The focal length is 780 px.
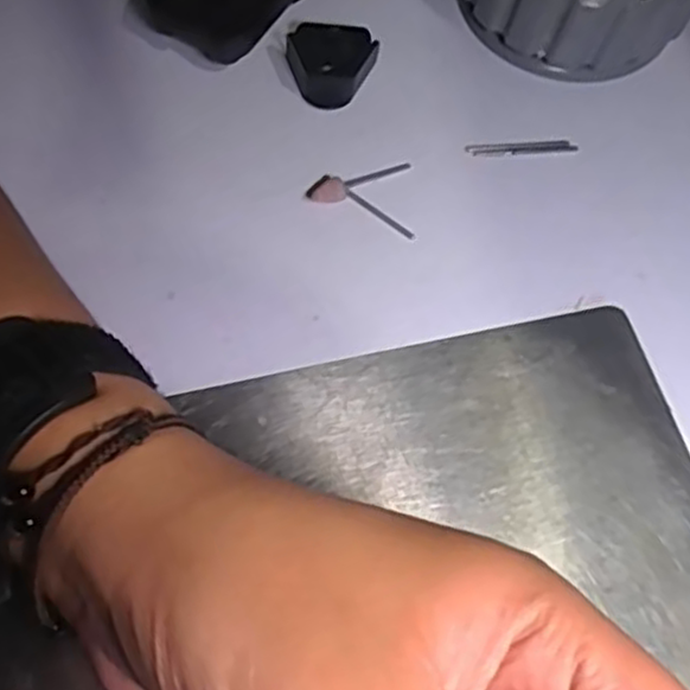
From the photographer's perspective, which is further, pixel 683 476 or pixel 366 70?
pixel 366 70

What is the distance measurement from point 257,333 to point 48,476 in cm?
12.3

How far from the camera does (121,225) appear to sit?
1.007 ft

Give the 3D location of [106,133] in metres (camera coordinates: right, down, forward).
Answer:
(-0.103, -0.091, 0.324)

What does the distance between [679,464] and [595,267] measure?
7.9cm

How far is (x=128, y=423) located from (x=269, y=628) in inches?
2.44

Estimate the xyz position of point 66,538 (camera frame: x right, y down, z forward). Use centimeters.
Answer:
(-6.4, 4.4, 17.7)

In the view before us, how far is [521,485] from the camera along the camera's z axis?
281 mm

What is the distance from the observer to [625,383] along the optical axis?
11.79 inches

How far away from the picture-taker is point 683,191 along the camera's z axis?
33.3 centimetres

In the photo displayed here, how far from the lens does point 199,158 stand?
1.040ft

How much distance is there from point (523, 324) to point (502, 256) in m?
0.030

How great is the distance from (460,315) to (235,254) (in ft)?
0.297

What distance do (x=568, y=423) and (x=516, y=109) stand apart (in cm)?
14.0

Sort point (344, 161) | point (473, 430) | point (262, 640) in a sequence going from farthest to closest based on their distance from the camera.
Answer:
1. point (344, 161)
2. point (473, 430)
3. point (262, 640)

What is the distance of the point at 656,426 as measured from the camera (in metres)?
0.295

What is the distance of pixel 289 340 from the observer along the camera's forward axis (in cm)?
29.3

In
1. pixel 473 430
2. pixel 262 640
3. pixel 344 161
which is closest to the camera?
pixel 262 640

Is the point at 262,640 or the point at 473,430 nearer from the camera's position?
the point at 262,640

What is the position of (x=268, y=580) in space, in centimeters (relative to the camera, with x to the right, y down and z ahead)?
(-1.5, 4.5, 15.3)

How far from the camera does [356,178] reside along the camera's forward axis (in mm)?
320

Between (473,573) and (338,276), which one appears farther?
(338,276)

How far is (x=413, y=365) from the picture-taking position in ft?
0.969
